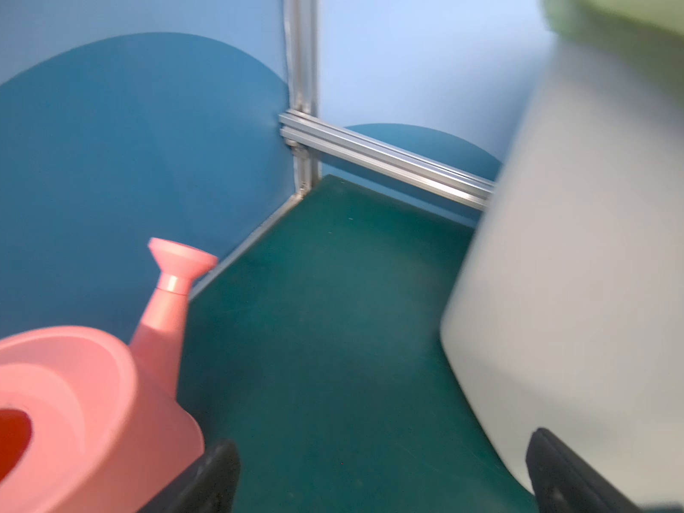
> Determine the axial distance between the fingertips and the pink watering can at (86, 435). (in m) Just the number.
0.026
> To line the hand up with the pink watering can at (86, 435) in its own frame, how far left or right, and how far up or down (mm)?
132 to the left, then 29 down
